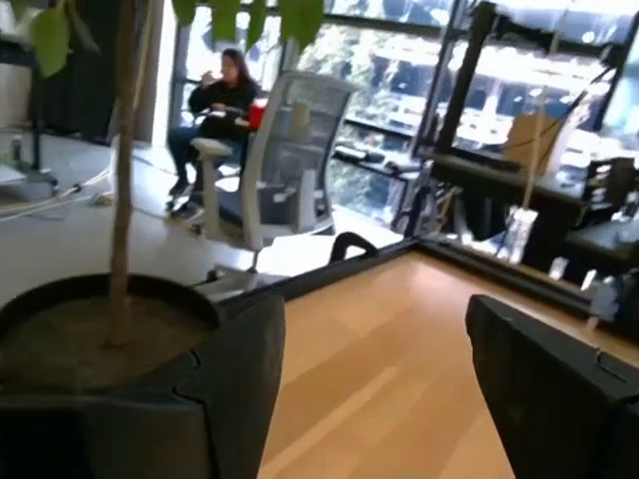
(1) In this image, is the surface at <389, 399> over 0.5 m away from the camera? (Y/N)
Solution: N.
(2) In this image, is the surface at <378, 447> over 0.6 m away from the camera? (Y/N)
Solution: N.
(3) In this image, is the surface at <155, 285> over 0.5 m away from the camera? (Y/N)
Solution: N.
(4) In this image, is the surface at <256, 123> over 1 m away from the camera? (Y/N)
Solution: Y.
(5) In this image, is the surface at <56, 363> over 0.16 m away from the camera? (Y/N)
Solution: Y.
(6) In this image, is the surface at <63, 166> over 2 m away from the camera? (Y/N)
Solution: Y.
